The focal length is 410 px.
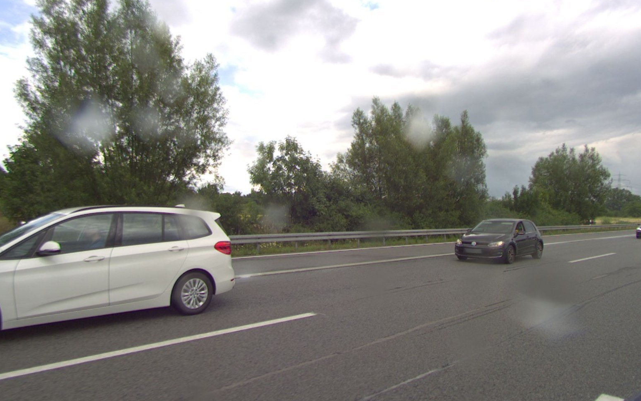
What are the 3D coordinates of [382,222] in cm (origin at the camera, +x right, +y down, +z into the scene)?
(366, 127, 2471)

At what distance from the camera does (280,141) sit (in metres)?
25.0

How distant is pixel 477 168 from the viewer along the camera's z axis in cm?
3231

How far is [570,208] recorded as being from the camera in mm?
52940

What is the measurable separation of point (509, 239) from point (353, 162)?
1685 cm

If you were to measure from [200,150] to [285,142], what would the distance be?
900 cm

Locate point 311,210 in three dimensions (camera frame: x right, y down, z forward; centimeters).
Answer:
(-60, 58, 2552)

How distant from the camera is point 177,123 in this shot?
15.8m

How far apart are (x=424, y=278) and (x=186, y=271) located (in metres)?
5.99

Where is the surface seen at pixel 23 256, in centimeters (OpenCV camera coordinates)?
(-352, 64, 464)

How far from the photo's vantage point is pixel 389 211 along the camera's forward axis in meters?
26.7

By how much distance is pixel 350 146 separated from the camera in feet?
103

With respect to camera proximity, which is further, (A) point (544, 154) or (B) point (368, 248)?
(A) point (544, 154)

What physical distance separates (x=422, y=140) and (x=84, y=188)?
73.9 ft

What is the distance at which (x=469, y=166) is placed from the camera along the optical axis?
32619 millimetres

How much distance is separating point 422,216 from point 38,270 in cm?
2604

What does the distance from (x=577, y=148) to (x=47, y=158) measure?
187 feet

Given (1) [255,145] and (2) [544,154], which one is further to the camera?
(2) [544,154]

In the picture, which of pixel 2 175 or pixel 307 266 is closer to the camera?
pixel 307 266

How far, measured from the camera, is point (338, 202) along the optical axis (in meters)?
25.3

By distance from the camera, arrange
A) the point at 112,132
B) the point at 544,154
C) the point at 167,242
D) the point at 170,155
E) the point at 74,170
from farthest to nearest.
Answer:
1. the point at 544,154
2. the point at 170,155
3. the point at 112,132
4. the point at 74,170
5. the point at 167,242

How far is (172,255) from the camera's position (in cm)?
585

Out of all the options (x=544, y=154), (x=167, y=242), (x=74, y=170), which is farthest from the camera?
(x=544, y=154)
